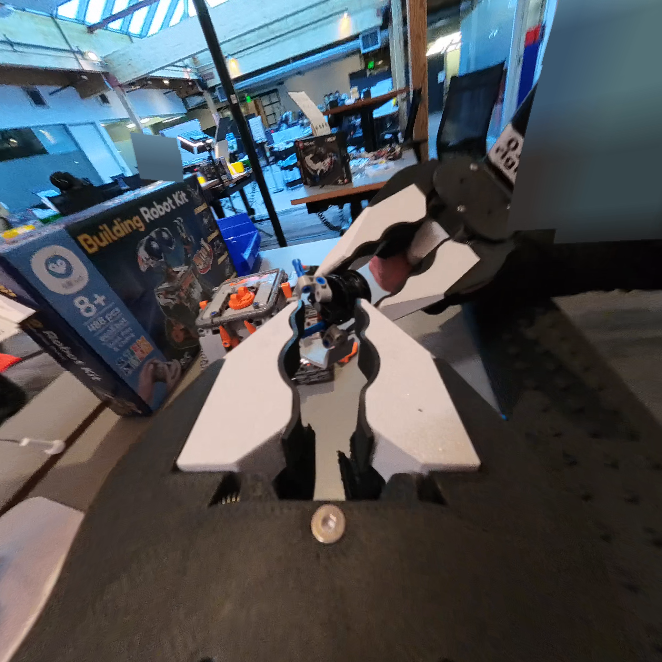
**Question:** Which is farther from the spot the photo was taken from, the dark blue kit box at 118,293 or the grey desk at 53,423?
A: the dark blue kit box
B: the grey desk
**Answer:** B: the grey desk

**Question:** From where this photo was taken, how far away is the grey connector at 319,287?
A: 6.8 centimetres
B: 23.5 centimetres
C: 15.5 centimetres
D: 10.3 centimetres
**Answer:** C: 15.5 centimetres

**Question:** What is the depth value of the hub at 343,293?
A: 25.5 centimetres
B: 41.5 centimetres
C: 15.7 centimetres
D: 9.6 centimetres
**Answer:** C: 15.7 centimetres

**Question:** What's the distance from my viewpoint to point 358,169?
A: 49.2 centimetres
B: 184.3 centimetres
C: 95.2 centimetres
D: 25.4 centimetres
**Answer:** B: 184.3 centimetres

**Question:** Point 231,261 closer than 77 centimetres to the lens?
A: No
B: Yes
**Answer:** B: Yes

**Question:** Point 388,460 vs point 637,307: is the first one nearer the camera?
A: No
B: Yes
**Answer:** B: Yes

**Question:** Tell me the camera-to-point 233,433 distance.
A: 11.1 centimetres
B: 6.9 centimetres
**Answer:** B: 6.9 centimetres

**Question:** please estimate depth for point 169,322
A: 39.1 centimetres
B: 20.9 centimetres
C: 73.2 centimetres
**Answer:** A: 39.1 centimetres

